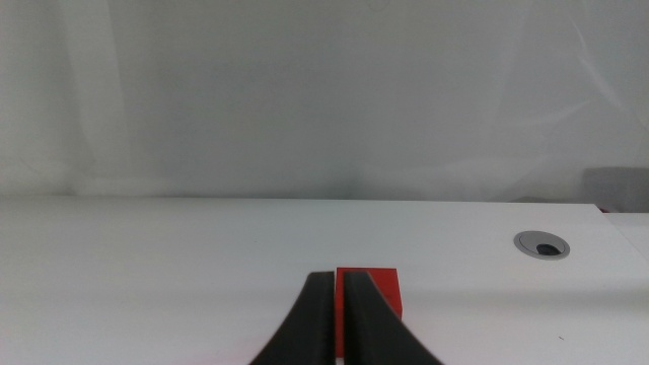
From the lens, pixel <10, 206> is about 58.4 centimetres away.
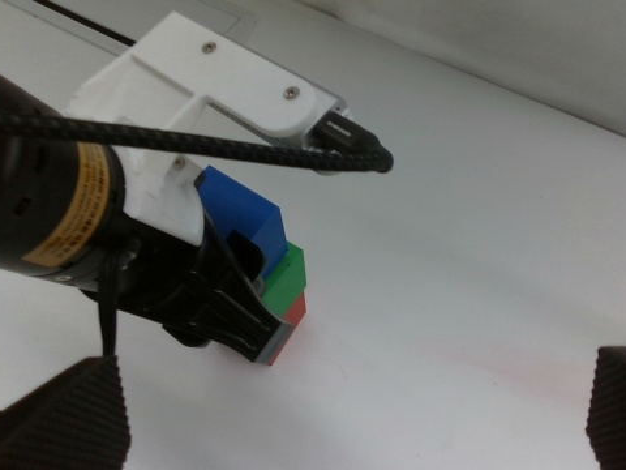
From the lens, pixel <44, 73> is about 59.4 centimetres away.
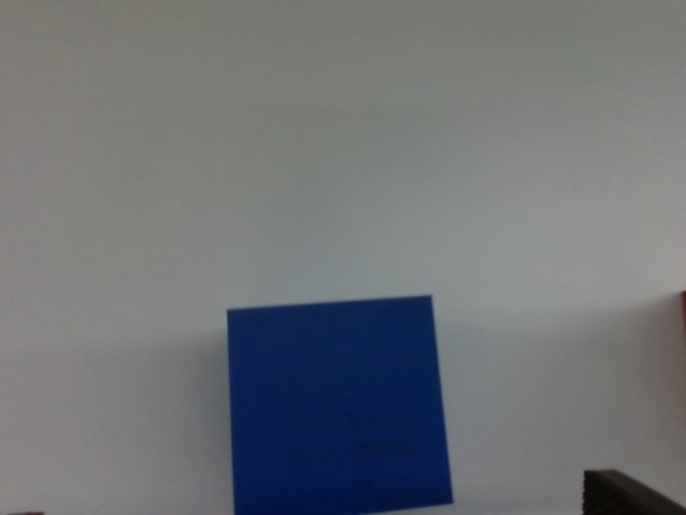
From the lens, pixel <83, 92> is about 21.8 centimetres away.
